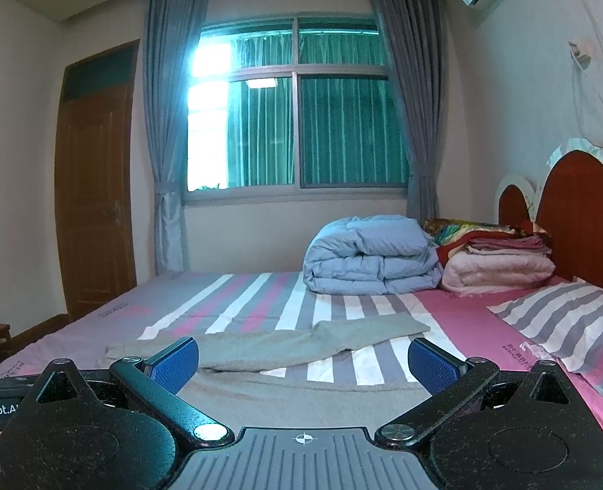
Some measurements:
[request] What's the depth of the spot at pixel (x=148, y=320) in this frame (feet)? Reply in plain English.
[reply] 3.3 ft or so.
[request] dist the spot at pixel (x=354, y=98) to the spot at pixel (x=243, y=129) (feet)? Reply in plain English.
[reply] Straight line: 2.8 ft.
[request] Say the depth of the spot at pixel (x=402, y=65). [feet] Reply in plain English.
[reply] Its depth is about 6.3 ft.
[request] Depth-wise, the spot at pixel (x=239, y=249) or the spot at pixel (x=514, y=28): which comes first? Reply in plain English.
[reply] the spot at pixel (x=514, y=28)
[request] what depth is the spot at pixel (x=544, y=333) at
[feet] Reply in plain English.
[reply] It's about 2.2 ft away.
